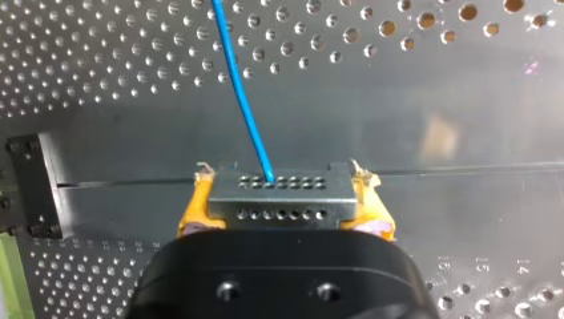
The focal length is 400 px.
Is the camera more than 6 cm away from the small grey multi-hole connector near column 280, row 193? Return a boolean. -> true
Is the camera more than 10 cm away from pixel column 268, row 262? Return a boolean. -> false
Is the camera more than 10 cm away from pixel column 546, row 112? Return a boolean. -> true
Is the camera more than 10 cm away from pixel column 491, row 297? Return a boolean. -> true
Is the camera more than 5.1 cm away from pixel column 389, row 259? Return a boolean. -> true
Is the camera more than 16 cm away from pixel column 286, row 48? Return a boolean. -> true
